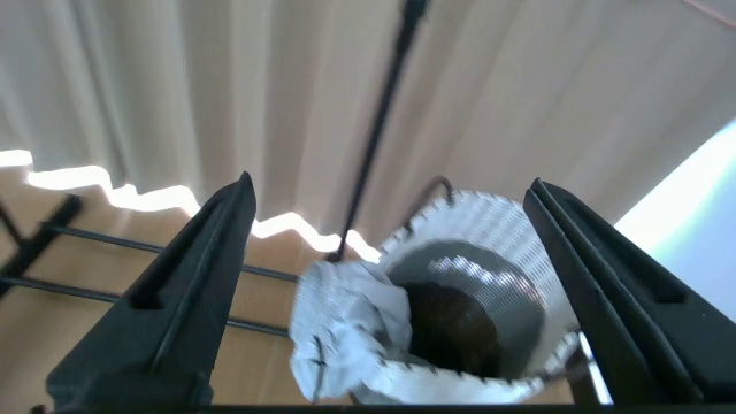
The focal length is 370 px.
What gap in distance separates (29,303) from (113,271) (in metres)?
0.155

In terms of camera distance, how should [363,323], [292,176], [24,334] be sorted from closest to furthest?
1. [363,323]
2. [24,334]
3. [292,176]

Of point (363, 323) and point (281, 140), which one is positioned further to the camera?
point (281, 140)

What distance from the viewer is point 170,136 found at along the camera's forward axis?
3.080 feet

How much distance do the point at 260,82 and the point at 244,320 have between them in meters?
0.538

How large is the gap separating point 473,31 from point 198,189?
80.5 cm

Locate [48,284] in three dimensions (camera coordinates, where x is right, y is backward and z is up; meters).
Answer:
(-0.676, -0.793, -0.168)

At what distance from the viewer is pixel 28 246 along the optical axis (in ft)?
2.740

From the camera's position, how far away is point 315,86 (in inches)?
34.09

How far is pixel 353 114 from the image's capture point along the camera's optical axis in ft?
2.990

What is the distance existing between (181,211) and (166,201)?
0.050m

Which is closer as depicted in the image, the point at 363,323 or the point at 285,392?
the point at 363,323

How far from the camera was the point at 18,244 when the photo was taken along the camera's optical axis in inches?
32.79

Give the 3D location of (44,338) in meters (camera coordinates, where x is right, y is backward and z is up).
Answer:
(-0.640, -0.740, -0.265)

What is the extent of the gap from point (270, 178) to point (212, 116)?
0.231 m

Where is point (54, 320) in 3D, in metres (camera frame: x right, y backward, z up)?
(-0.640, -0.765, -0.236)

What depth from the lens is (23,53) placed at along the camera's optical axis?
2.481 ft

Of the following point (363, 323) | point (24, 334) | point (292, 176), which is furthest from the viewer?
point (292, 176)

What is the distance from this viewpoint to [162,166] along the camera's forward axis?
102.1cm

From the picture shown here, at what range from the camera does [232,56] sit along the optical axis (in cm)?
80.0

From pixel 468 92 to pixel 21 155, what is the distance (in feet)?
3.660

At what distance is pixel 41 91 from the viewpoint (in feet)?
2.697
